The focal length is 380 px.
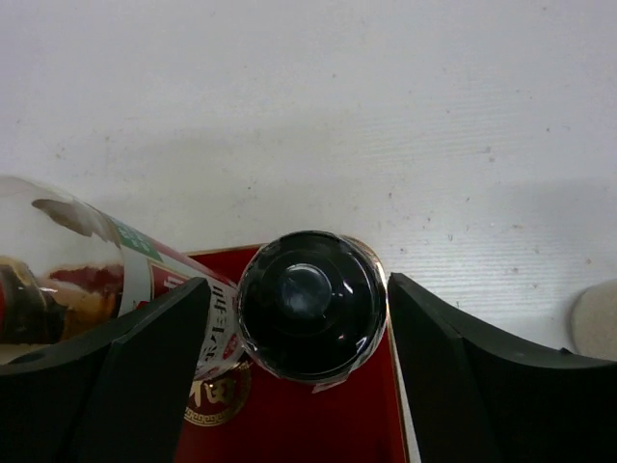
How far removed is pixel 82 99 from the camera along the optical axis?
327 millimetres

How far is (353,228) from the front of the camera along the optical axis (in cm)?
26.5

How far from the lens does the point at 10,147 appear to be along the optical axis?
0.321 m

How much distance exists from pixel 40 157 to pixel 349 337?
1.038ft

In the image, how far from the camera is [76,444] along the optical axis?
2.69 inches

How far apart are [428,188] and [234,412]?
0.196 meters

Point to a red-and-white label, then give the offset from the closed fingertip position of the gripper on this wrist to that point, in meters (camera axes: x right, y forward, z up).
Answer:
(138, 281), offset (-0.046, -0.037, 0.005)

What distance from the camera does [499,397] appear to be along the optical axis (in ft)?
0.202

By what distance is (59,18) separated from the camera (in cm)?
35.9

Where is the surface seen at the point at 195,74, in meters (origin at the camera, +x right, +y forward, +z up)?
(-0.098, 0.320, 0.136)

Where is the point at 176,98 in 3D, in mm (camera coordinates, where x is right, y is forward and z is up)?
(-111, 315, 114)

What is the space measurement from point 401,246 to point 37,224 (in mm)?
210

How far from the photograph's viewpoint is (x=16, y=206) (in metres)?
0.088

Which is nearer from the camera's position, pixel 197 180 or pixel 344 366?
pixel 344 366

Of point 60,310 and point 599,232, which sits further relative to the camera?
point 599,232

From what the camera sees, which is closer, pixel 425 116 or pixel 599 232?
pixel 599 232

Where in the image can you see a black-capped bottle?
[311, 304]

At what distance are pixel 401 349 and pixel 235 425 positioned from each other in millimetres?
153

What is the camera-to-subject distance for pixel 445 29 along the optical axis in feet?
0.996
